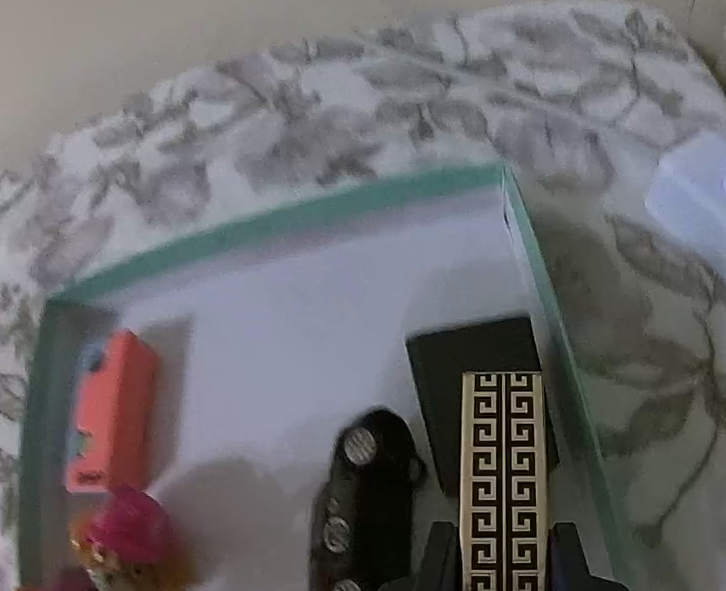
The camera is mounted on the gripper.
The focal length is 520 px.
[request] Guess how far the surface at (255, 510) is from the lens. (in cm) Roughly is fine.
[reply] 18
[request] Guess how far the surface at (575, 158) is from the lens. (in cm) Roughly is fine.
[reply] 24
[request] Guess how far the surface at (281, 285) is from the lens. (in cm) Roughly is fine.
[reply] 23
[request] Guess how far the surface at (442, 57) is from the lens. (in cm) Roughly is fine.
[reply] 31
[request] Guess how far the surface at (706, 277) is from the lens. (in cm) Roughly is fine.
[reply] 19
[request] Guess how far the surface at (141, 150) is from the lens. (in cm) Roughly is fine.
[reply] 33
